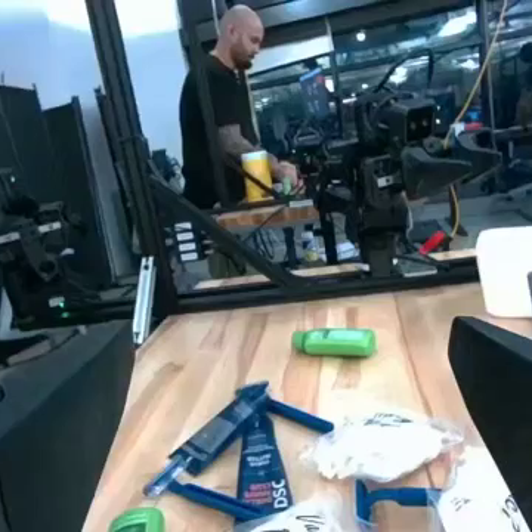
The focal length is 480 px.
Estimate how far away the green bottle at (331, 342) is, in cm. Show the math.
Actual span ≈ 10.1 cm
Edges: (293, 342), (374, 342)
Span in the image = 374 − 293 = 81 px
Distance = focal length × actual span ÷ span in the image = 480 × 10.1 ÷ 81 = 59.9 cm
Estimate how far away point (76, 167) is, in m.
4.202
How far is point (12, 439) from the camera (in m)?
0.061
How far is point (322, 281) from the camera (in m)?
0.788
